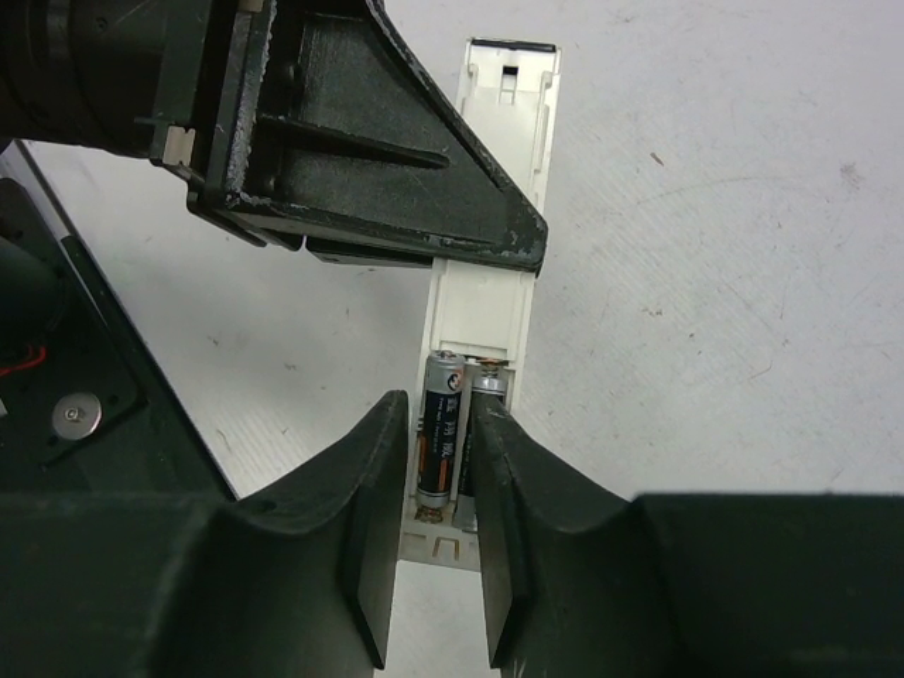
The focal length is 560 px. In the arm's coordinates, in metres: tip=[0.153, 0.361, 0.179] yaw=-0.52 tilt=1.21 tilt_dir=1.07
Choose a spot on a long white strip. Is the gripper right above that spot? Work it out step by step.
Long white strip: at (478, 307)
Spot straight below the gripper: (438, 408)
Error right in the image ≈ 0.012 m
Error up in the image ≈ 0.026 m
Image right, in the arm's axes = (cos(yaw), sin(yaw)) = (cos(-0.52), sin(-0.52)) = (0.868, -0.497)
Image up, in the arm's axes = (-sin(yaw), cos(yaw)) = (0.497, 0.868)
Move = error right × image right + error up × image up = 0.012 × (0.868, -0.497) + 0.026 × (0.497, 0.868) = (0.023, 0.017) m
Target = tip + move = (0.153, 0.361) + (0.023, 0.017) = (0.176, 0.378) m
Distance to move = √(0.023² + 0.017²) = 0.029 m
Lined up (within 0.02 m)? 0.029 ≥ 0.02, so no
